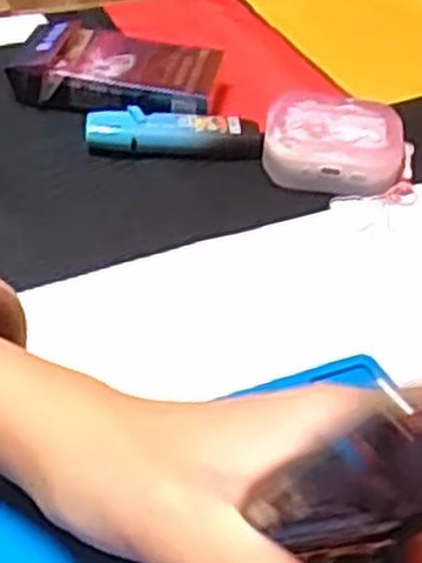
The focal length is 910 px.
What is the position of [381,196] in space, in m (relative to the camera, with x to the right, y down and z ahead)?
(0.080, -0.040, 0.423)

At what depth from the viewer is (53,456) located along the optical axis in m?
0.236

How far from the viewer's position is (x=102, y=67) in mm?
467

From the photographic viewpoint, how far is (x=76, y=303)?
38.1 cm

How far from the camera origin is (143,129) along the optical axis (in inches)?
17.28

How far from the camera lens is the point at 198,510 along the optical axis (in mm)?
204

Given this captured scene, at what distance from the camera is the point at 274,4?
58.0 centimetres

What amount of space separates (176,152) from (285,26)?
16.7 centimetres

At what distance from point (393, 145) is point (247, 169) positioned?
7.1cm

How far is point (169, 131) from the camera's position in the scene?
0.441 meters

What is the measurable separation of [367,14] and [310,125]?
0.180 metres

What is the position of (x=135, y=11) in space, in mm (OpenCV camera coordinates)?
(-46, -165, 565)

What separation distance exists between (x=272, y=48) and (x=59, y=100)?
0.431 feet

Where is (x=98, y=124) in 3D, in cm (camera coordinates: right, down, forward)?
(-5.4, -7.5, 44.1)

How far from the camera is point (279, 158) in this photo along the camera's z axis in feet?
1.375

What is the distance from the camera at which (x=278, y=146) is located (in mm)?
419
